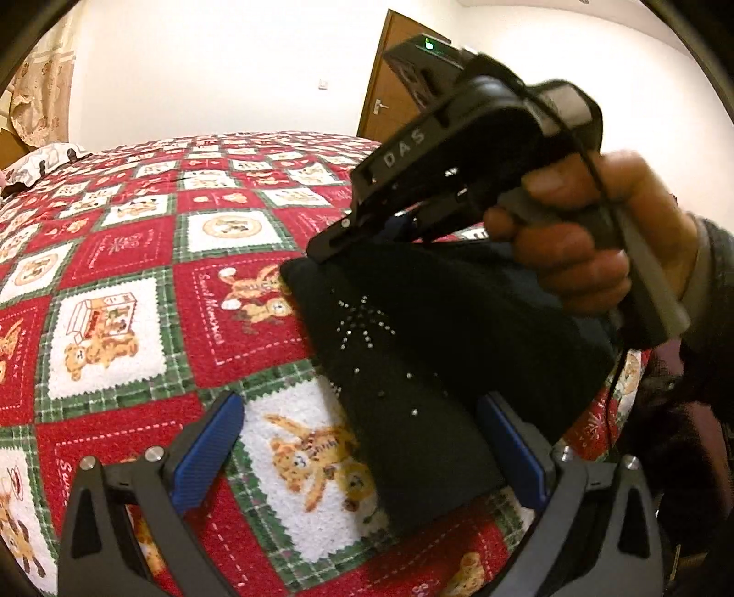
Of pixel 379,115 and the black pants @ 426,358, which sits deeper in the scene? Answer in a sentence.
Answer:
Between pixel 379,115 and the black pants @ 426,358, the one lying at greater depth is pixel 379,115.
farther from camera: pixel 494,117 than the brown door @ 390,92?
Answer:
no
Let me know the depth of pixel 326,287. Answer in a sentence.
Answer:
From where the picture was taken, pixel 326,287 is about 0.150 metres away.
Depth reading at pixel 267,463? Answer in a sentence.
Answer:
Along the camera's viewing axis, pixel 267,463 is 0.092 metres out.
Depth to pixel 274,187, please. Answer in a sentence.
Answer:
By my estimate, pixel 274,187 is 0.349 metres from the camera.
